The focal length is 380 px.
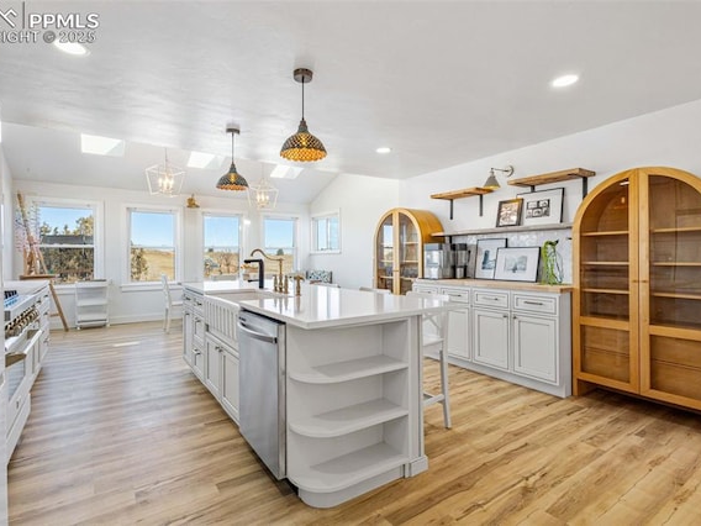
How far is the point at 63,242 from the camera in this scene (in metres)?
6.47

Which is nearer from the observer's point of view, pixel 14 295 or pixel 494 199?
pixel 14 295

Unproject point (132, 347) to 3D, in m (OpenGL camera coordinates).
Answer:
(-2.95, -1.14, -5.05)

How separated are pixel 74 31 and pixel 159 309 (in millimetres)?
6029

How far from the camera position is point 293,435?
198cm

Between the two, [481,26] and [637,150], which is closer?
[481,26]

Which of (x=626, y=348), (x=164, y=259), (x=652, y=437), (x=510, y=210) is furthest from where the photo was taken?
(x=164, y=259)

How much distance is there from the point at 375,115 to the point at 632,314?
2666 millimetres

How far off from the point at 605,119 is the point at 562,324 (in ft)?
6.03

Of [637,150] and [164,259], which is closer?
[637,150]

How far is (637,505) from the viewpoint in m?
1.95

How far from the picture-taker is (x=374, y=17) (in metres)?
1.95

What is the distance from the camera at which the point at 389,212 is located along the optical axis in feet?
17.9

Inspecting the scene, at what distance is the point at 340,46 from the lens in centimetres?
220

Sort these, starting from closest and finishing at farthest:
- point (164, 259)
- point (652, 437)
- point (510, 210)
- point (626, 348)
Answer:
1. point (652, 437)
2. point (626, 348)
3. point (510, 210)
4. point (164, 259)

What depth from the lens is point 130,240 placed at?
6948mm

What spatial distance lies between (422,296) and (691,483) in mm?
1814

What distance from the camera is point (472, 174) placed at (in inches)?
188

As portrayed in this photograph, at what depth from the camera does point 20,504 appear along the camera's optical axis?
1859 mm

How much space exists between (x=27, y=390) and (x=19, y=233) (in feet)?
14.7

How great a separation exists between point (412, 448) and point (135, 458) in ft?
5.58

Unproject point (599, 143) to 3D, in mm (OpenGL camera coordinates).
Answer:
(2305, 1106, -3595)

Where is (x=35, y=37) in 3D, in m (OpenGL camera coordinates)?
(-1.74, 1.24, -2.03)
